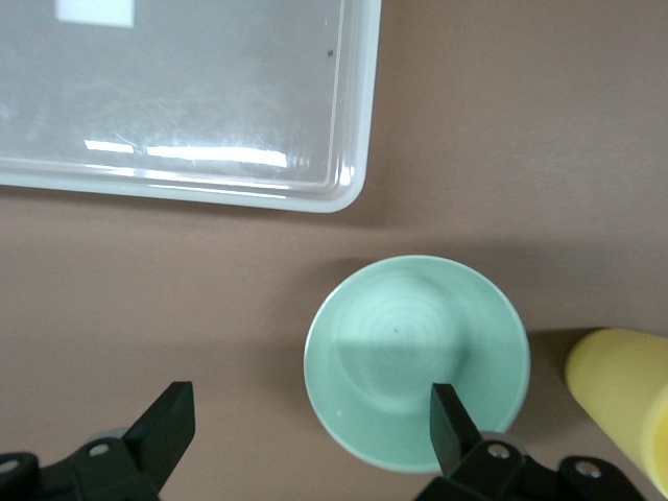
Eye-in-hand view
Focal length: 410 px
Question: How far left/right, up/down and in/out from the fingertips is the mint-green bowl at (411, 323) in centimeters?
Answer: 5.7 centimetres right; 1.1 centimetres up; 9.4 centimetres forward

Question: How far would my fingertips travel in a straight line to get to the yellow cup in centimeters?
Answer: 17.3 centimetres

